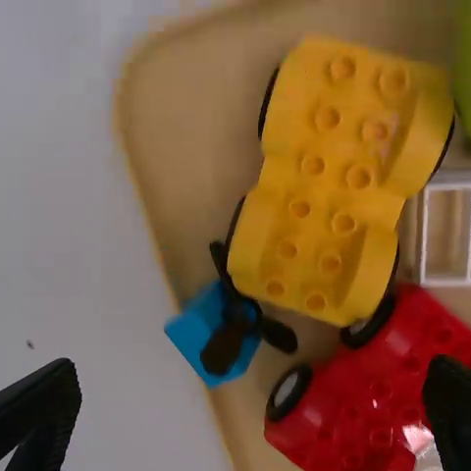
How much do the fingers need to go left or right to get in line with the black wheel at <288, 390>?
16 millimeters right
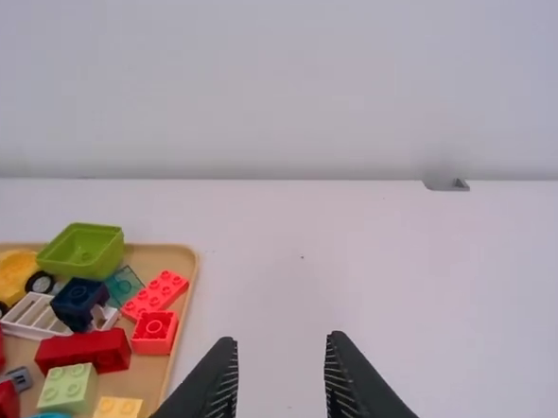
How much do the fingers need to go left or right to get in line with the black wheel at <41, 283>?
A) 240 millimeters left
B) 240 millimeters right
A) 240 millimeters left
